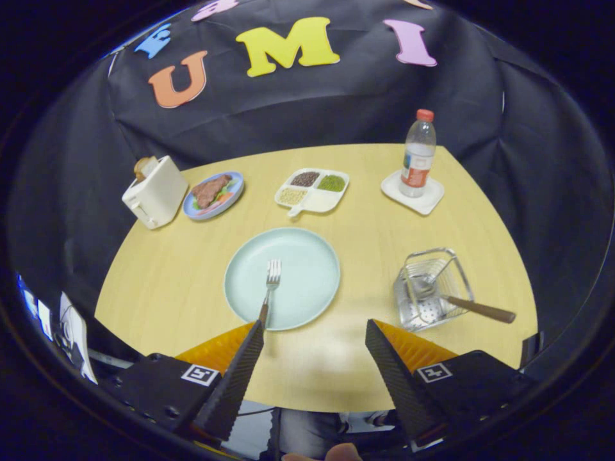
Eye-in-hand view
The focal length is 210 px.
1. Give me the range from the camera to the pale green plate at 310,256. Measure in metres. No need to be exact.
0.36 metres
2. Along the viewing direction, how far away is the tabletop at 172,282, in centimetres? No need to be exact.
37 centimetres
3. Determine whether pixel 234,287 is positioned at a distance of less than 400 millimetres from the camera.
yes
